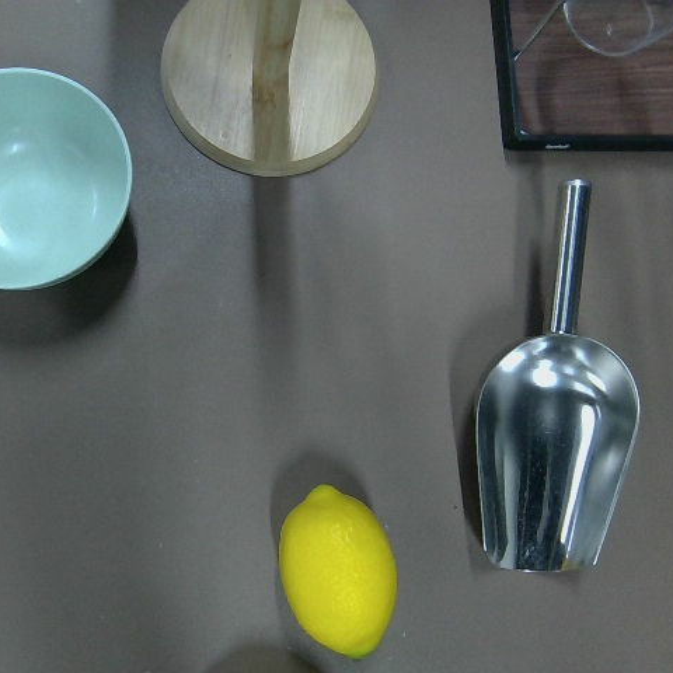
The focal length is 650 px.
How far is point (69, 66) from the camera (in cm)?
44.7
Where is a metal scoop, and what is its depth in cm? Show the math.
Position in the image: (558, 403)
Endpoints: (488, 375), (630, 375)
Size in the image = 630 − 488 = 142 px
Real size ≈ 8.2 cm
Distance = focal length × real size ÷ size in the image = 650 × 8.2 ÷ 142 = 37.5 cm
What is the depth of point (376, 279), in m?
0.431
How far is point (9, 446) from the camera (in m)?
0.402
